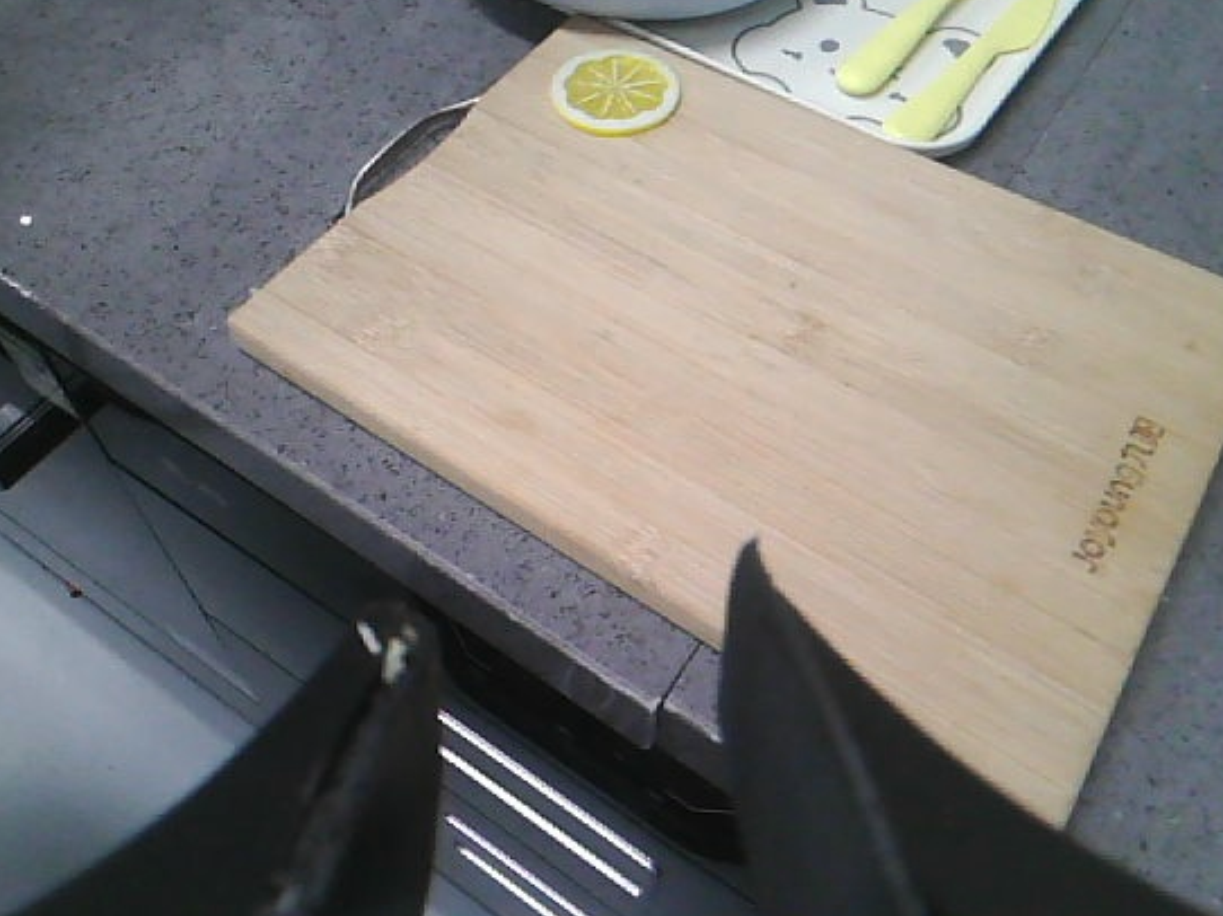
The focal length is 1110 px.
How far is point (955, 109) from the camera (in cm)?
51.0
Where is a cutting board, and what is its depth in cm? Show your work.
Location: (718, 330)
Opposite edges: (346, 218), (1172, 565)
Apparent size = √((1172 - 346)² + (565 - 218)²) = 896 px
True size ≈ 32.6 cm
Distance = focal length · true size / apparent size = 1110 · 32.6 / 896 = 40.4 cm
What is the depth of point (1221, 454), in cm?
40.6
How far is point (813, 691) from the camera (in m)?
0.091
